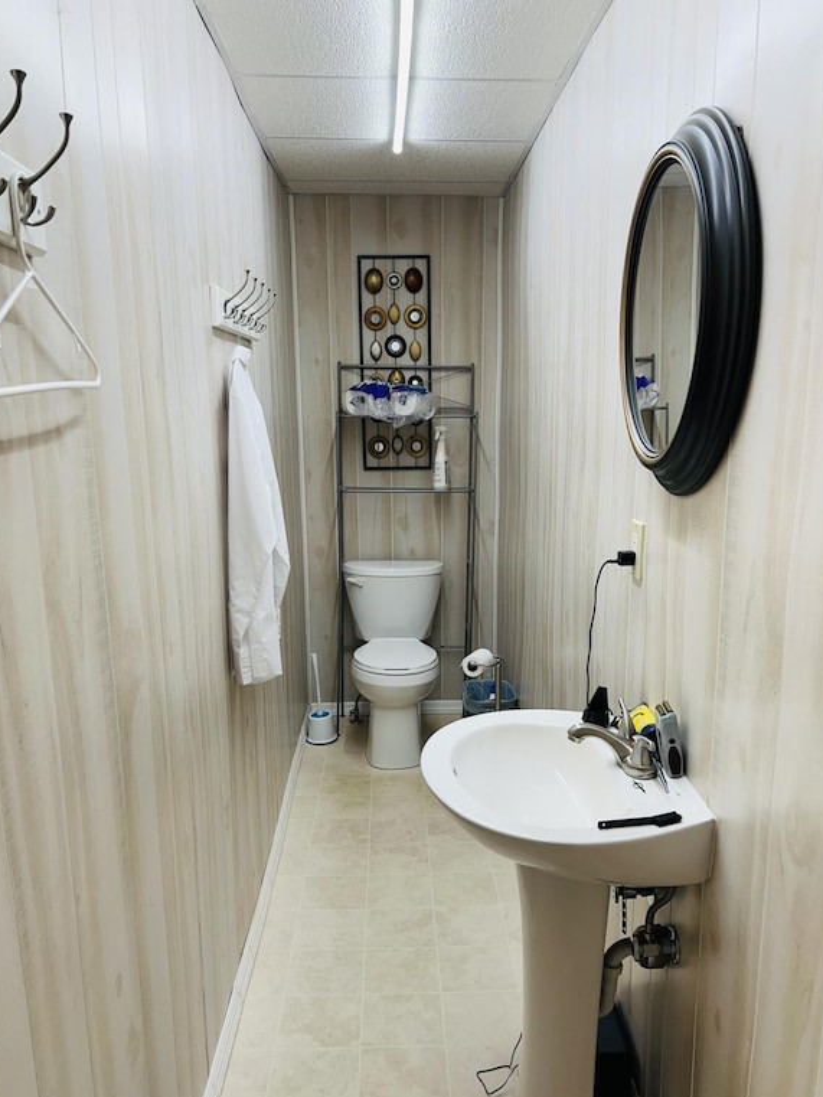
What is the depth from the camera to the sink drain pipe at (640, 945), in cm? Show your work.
Opposite edges: (617, 890), (604, 1017)
True span parallel to the image plane ~ 23.7 cm
Span in the image = sqrt((617 - 604)**2 + (1017 - 890)**2) = 128 px
Focal length ~ 850 px
Depth = focal length * true span / span in the image = 850 * 23.7 / 128 = 157.4 cm
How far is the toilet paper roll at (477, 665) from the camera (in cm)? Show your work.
Opposite edges: (462, 673), (496, 655)
True span parallel to the image plane ~ 10.7 cm
Span in the image = sqrt((496 - 462)**2 + (673 - 655)**2) = 38 px
Depth = focal length * true span / span in the image = 850 * 10.7 / 38 = 239.3 cm
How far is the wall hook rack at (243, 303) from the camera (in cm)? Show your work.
Opposite edges: (249, 270), (249, 342)
True span parallel to the image plane ~ 20.8 cm
Span in the image = 342 - 270 = 72 px
Depth = focal length * true span / span in the image = 850 * 20.8 / 72 = 245.6 cm
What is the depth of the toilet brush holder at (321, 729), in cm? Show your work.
Opposite edges: (321, 708), (321, 746)
True span parallel to the image plane ~ 17.7 cm
Span in the image = 746 - 708 = 38 px
Depth = focal length * true span / span in the image = 850 * 17.7 / 38 = 395.9 cm
